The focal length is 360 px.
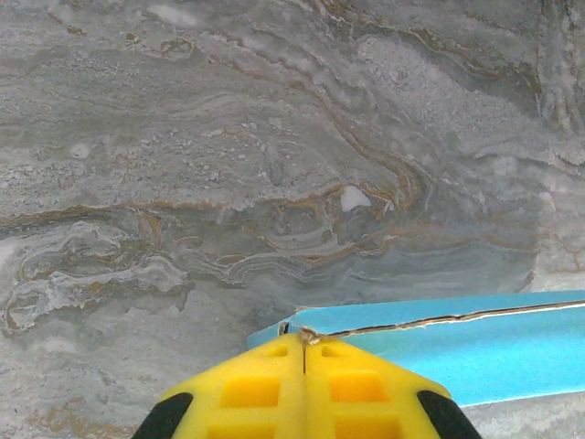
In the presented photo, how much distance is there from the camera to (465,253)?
26.5 centimetres

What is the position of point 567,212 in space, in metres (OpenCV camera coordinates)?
(0.221, -0.006, 0.290)

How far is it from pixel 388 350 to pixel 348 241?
0.495ft

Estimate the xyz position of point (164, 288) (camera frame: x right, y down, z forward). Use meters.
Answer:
(-0.080, 0.042, 0.218)

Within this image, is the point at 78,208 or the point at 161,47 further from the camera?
the point at 161,47

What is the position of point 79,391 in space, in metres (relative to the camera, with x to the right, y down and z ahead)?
(-0.122, 0.097, 0.200)

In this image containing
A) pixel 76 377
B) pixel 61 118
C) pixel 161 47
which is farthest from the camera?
pixel 161 47

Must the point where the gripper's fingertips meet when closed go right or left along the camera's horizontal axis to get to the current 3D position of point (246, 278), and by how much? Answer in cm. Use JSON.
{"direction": "left", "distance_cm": 3.4}

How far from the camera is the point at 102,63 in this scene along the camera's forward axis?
233 millimetres

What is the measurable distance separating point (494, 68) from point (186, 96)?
25.2 centimetres

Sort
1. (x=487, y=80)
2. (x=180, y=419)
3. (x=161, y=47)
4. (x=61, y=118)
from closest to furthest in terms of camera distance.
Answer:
(x=180, y=419)
(x=61, y=118)
(x=161, y=47)
(x=487, y=80)

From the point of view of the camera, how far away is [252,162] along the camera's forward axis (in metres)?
0.243

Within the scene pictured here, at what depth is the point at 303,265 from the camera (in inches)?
9.37

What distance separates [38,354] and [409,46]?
12.99 inches

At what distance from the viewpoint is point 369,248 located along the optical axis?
25.0 centimetres

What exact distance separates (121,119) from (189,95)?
0.153ft

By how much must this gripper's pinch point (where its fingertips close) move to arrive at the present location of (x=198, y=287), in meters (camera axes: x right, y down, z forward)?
(-0.062, 0.007, 0.129)

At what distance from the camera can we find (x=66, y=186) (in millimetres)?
216

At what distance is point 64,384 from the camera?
19.9cm

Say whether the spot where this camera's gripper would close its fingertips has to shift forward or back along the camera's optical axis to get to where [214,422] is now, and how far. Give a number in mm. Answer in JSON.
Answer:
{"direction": "back", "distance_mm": 35}

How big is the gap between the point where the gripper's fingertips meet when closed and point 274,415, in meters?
0.035

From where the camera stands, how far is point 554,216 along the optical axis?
0.287 metres

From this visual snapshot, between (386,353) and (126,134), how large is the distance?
8.18 inches

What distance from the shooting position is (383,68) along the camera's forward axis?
277mm

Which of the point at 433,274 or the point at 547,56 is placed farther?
the point at 547,56

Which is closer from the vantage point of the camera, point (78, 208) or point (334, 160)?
point (78, 208)

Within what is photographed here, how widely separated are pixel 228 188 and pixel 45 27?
0.157 metres
